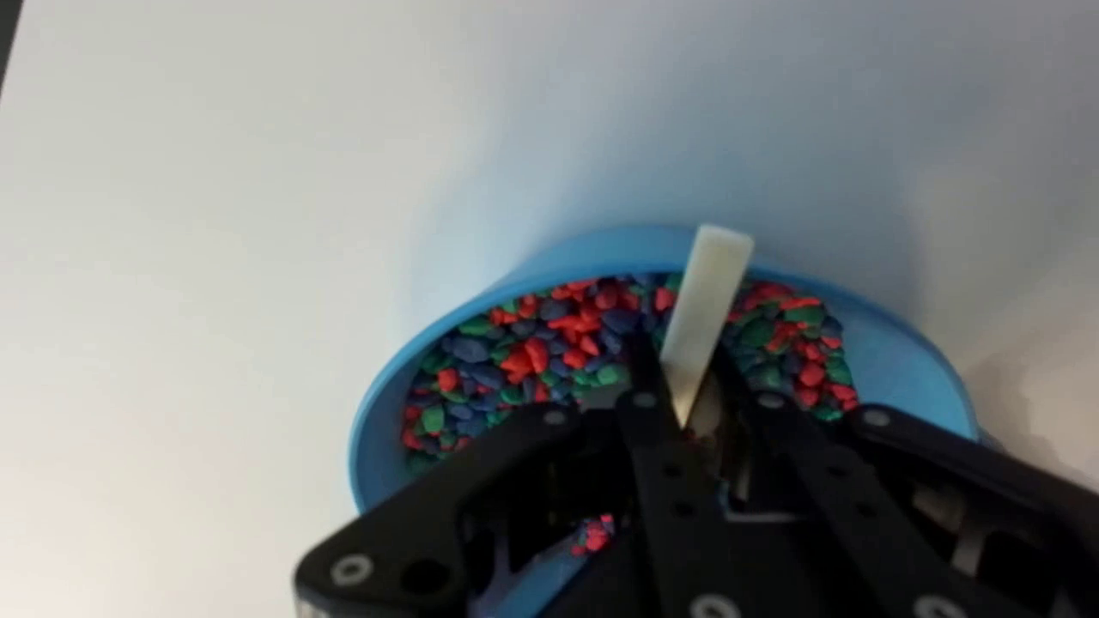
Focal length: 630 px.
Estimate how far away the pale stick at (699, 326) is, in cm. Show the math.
True size ≈ 1.2 cm
Edges: (669, 317), (720, 333)
Apparent size = sqrt((720 - 669)^2 + (333 - 317)^2) = 53 px
Depth = focal length * true size / apparent size = 630 * 1.2 / 53 = 14.3 cm
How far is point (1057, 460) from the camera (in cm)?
26.3
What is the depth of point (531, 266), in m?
0.172
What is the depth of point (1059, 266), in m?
0.206
